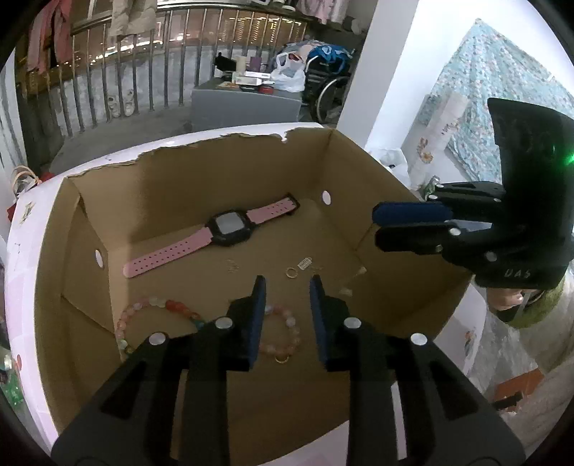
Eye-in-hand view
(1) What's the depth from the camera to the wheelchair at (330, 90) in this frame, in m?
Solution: The wheelchair at (330, 90) sits about 1.42 metres away.
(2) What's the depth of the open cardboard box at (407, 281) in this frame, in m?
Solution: The open cardboard box at (407, 281) sits about 0.20 metres away.
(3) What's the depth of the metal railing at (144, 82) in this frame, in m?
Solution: The metal railing at (144, 82) sits about 1.31 metres away.
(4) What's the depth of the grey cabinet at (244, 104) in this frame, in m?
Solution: The grey cabinet at (244, 104) sits about 0.92 metres away.
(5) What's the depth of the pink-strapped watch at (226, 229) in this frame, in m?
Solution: The pink-strapped watch at (226, 229) sits about 0.23 metres away.
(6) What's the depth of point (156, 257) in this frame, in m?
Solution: Point (156, 257) sits about 0.21 metres away.
